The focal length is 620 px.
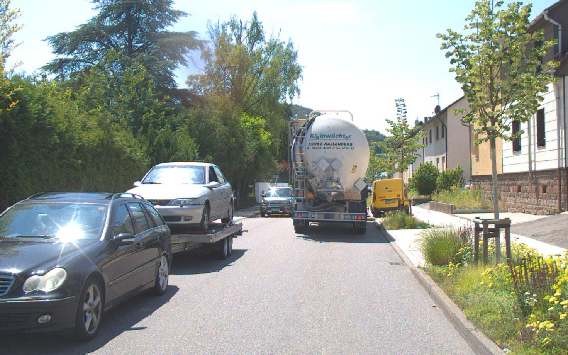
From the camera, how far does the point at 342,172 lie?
19105mm

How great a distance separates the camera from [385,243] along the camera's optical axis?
17716 mm

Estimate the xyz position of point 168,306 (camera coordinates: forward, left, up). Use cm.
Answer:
(819, 151, -161)

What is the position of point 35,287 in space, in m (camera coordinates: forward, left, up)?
(6.20, 2.43, -1.03)

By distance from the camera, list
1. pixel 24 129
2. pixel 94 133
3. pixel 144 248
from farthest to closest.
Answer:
pixel 94 133, pixel 24 129, pixel 144 248

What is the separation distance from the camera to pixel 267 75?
164ft

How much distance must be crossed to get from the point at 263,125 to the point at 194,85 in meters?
13.8

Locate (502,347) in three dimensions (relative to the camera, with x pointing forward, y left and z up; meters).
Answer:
(5.60, -2.00, -1.49)

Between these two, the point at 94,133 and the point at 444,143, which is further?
the point at 444,143

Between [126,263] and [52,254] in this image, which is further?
[126,263]

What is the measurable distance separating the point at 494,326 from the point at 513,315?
0.30 meters

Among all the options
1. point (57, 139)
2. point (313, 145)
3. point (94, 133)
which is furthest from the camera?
point (313, 145)

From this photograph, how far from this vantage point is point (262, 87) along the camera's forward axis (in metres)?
52.2

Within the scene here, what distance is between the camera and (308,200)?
780 inches

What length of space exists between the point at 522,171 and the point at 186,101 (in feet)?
79.8

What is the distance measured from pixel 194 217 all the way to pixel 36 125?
13.8 ft

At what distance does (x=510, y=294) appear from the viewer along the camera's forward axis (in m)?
7.66

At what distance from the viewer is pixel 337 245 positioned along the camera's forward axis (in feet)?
55.5

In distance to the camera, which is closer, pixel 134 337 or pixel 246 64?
pixel 134 337

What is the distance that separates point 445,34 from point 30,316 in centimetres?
722

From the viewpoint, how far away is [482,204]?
30763mm

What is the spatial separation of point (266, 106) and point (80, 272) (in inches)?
1760

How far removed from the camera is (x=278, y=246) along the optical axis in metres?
16.5
